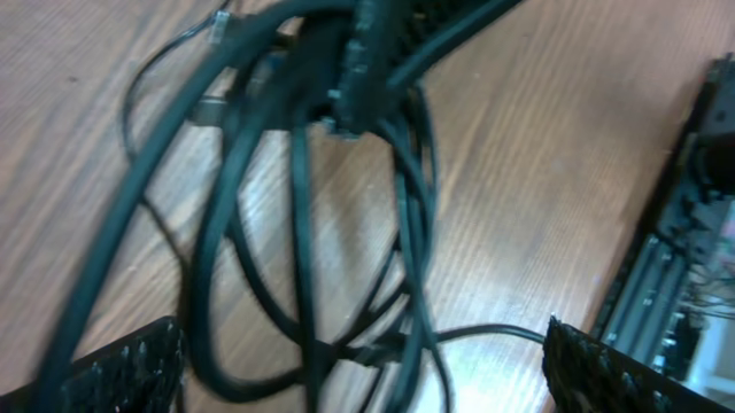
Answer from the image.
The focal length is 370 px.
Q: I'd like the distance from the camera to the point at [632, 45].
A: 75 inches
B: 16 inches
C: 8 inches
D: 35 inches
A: B
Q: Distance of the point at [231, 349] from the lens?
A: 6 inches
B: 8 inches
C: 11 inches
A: C
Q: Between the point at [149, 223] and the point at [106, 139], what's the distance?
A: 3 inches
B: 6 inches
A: A
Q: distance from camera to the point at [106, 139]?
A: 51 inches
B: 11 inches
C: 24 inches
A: B
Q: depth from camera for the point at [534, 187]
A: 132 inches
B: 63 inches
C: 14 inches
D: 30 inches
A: C
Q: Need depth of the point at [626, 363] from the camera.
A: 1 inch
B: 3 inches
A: B
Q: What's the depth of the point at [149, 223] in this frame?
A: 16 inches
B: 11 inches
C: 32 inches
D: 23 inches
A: B
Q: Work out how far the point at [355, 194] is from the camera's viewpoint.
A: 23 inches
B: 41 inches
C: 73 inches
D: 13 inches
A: D
